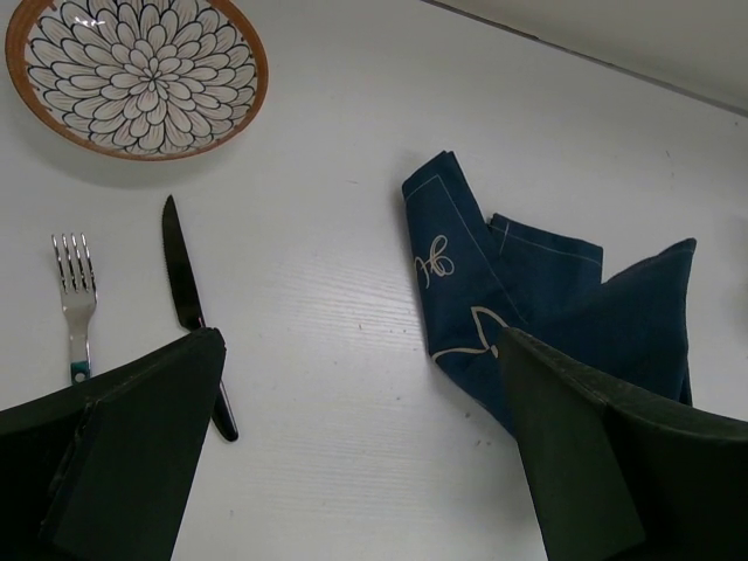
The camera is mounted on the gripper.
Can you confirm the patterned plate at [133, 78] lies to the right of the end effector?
No.
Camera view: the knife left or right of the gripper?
left
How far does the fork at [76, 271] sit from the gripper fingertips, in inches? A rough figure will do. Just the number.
12
